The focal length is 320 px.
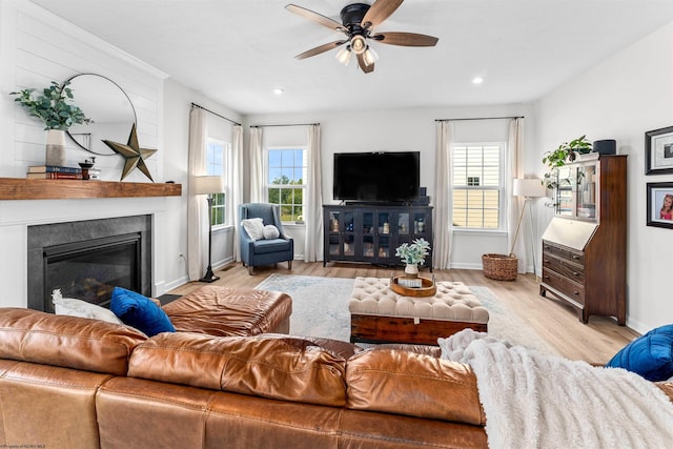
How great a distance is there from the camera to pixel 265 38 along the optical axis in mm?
2973

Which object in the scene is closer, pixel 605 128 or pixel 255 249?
pixel 605 128

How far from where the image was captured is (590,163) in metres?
3.26

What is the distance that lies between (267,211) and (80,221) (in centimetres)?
297

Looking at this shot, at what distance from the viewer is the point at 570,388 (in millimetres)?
816

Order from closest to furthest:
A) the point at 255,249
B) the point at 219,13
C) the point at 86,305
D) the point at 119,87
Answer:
the point at 86,305 → the point at 219,13 → the point at 119,87 → the point at 255,249

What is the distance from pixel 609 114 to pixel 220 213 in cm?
545

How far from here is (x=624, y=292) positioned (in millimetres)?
3129

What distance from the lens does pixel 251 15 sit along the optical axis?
8.49ft

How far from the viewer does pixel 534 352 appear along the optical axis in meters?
1.03

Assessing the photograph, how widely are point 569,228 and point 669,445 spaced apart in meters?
3.45

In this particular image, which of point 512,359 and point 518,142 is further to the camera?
point 518,142

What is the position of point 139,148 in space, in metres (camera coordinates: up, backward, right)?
(0.81, -3.41, -2.12)

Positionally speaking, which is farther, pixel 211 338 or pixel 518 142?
pixel 518 142

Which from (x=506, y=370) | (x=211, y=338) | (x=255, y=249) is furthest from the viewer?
(x=255, y=249)

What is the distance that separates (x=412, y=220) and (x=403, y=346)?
353 cm

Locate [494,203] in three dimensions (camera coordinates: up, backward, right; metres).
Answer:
(0.36, -5.42, 2.70)

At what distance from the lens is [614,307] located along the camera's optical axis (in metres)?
3.14

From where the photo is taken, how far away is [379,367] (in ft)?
2.84

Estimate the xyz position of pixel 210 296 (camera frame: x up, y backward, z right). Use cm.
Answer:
(-54, -241, -95)

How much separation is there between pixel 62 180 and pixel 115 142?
2.73 ft

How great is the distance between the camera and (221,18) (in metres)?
2.63

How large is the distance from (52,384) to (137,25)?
2.98 m
